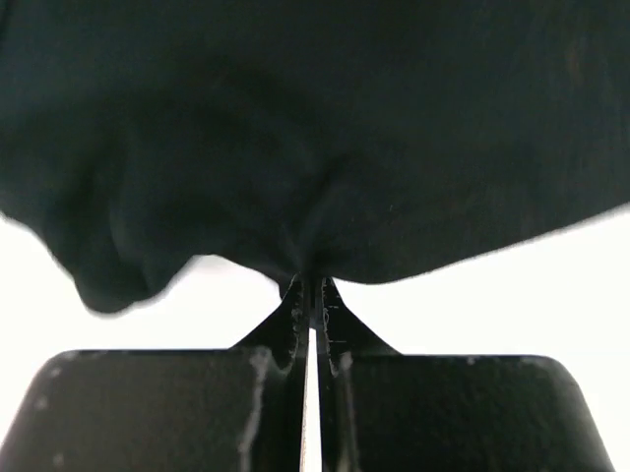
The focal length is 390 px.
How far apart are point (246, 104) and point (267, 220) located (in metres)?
0.043

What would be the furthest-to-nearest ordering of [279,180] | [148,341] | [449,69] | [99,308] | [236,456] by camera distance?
[148,341], [99,308], [279,180], [449,69], [236,456]

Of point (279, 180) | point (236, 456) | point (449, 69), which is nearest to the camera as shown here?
point (236, 456)

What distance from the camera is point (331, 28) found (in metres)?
0.113

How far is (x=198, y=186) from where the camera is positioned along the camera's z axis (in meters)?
0.150

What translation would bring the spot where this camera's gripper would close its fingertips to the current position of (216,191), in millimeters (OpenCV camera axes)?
(-38, -35, 0)

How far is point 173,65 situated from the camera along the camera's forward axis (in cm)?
13.1

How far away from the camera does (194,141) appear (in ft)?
0.470

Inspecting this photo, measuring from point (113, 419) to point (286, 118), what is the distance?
0.113 m

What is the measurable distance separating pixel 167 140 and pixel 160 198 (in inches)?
0.94

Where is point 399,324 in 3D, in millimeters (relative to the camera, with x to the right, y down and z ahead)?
(36, 39, 170)

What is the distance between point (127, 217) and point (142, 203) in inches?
0.44

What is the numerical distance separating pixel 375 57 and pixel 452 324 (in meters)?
0.109

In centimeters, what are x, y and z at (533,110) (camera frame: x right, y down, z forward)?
(6.4, -3.7, 11.4)

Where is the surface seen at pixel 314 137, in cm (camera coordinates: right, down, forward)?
(-0.1, -3.4, 13.1)

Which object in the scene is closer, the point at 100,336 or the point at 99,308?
the point at 99,308

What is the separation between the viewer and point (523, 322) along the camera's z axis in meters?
0.148

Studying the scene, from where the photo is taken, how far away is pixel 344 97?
0.122m

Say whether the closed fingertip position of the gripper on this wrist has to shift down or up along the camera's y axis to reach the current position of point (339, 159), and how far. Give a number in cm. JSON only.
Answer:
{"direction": "up", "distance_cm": 4.4}

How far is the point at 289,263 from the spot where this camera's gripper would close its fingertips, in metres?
0.012

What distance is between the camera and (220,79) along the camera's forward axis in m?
0.129

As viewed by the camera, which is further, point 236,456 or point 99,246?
point 99,246

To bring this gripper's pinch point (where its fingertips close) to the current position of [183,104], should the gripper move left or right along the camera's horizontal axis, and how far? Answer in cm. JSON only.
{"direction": "left", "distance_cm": 4.6}

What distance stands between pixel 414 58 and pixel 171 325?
0.648ft

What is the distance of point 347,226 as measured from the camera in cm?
14.3

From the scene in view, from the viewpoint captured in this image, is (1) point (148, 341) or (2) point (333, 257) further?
(1) point (148, 341)

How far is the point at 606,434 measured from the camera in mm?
162
